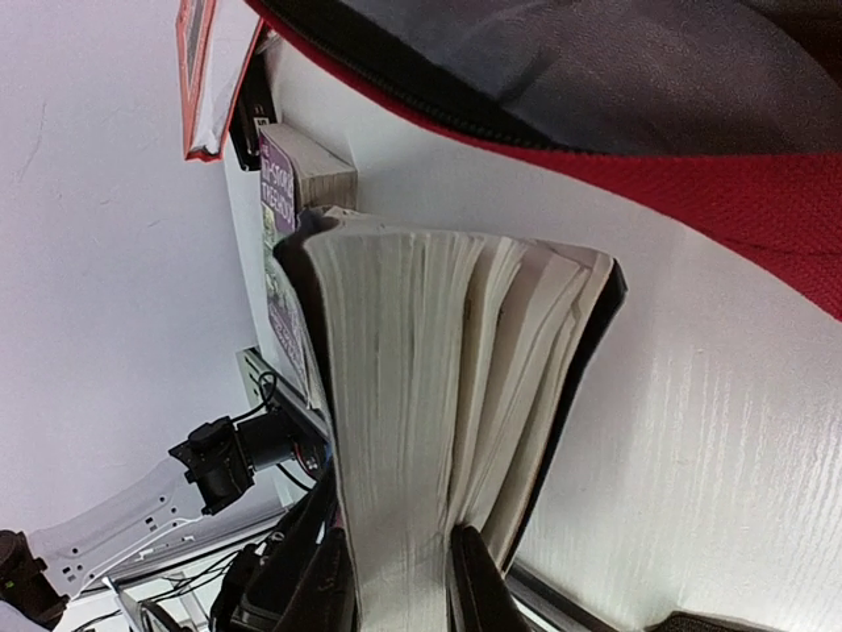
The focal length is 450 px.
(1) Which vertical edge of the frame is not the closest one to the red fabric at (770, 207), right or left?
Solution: left
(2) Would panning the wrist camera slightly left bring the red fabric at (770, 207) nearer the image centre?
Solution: no
